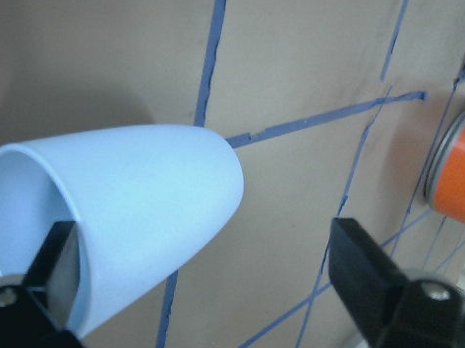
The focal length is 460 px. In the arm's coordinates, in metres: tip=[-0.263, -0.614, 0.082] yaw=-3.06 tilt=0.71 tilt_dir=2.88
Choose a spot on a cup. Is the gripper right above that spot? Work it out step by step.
Cup: at (148, 194)
Where the gripper would land: (167, 203)
Gap right in the image ≈ -0.006 m
Gap up in the image ≈ 0.004 m
Image right, in the arm's axes = (cos(yaw), sin(yaw)) = (cos(-3.06), sin(-3.06)) = (-0.997, -0.082)
Image up, in the arm's axes = (-sin(yaw), cos(yaw)) = (0.082, -0.997)
Move = gap right × image right + gap up × image up = -0.006 × (-0.997, -0.082) + 0.004 × (0.082, -0.997) = (0.006, -0.003) m
New position = tip + move = (-0.263, -0.614) + (0.006, -0.003) = (-0.257, -0.617) m
Distance to move = √(0.006² + (-0.003)²) = 0.007 m
Lined up (within 0.02 m)? 0.007 < 0.02, so yes
